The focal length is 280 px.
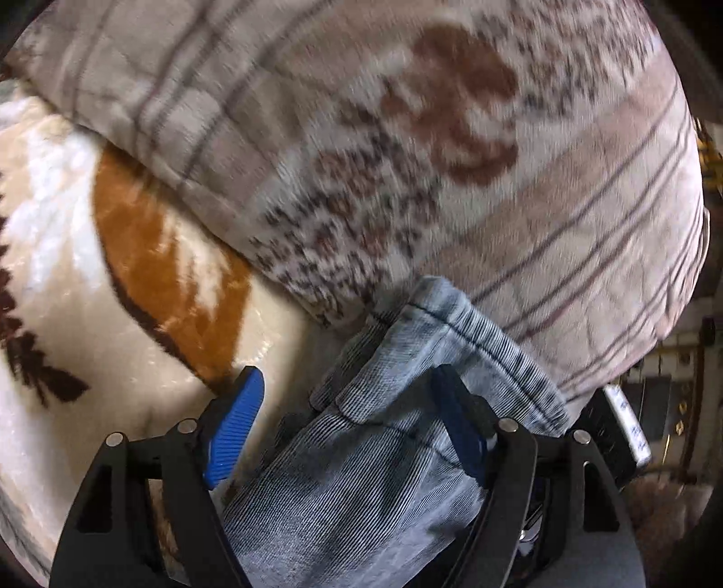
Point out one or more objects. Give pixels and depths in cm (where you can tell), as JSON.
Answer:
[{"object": "hem", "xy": [500, 350], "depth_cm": 10.3}, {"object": "cream patterned bedspread", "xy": [91, 326]}, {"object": "striped floral blanket", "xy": [452, 158], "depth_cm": 7.5}]

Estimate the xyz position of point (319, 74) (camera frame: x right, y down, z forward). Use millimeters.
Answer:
(-8, -64, 62)

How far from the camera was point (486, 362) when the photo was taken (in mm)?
105

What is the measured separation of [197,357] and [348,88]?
0.391 ft

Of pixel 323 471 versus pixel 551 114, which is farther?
pixel 323 471

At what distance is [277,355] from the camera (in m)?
0.128

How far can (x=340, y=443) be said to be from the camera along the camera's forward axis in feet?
0.338

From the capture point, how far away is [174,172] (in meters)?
0.084

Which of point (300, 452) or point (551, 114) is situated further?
point (300, 452)

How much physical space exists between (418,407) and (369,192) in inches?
3.41

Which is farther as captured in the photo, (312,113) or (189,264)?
(189,264)

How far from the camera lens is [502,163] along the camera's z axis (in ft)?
0.238

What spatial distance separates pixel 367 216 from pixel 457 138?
4.0 centimetres

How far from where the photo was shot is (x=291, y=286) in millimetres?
119

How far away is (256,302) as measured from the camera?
12.4cm

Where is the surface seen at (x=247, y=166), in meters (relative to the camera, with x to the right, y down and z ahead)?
(-0.034, -0.044, 0.082)

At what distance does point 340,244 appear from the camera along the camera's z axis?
9.9cm

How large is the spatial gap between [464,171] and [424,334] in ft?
0.199
